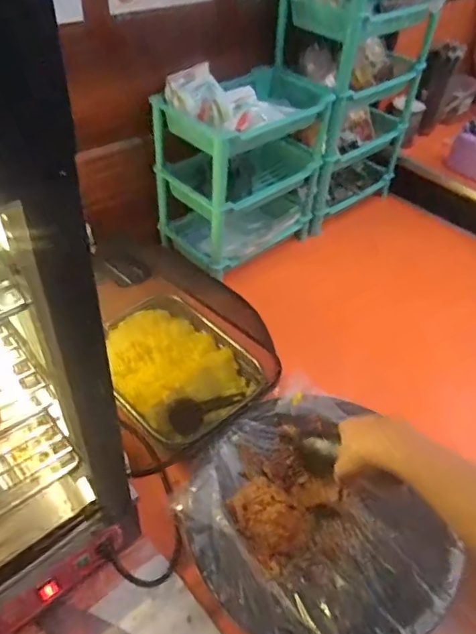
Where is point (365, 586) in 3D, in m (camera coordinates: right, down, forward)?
(0.152, 0.321, 0.583)

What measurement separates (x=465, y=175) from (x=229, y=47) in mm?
681

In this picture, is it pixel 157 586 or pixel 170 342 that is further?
pixel 170 342

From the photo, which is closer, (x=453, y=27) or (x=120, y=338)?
(x=120, y=338)

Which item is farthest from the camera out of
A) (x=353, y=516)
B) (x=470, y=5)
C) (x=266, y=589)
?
(x=470, y=5)

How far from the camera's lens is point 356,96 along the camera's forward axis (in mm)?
1017

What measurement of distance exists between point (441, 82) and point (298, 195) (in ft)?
1.663

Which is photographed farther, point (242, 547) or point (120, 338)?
point (120, 338)

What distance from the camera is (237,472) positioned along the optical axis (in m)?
0.694

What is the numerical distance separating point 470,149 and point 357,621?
1.098m

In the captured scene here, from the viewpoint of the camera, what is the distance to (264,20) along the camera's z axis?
984 mm

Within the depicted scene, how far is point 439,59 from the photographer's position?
4.138ft

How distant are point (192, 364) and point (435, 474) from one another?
1.590 feet

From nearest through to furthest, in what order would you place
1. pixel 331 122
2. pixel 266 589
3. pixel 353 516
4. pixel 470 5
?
pixel 266 589, pixel 353 516, pixel 331 122, pixel 470 5

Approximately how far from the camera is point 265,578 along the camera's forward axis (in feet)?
1.939

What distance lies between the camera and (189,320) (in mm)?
893

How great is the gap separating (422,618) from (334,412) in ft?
0.931

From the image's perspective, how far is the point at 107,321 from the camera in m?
0.897

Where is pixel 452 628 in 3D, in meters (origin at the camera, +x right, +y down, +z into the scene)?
(0.545, 0.791, 1.243)

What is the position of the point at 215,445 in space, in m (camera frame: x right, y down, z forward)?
(-0.033, 0.186, 0.710)

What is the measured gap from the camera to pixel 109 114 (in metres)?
0.982

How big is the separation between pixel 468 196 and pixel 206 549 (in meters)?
1.043

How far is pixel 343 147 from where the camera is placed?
120.5 centimetres
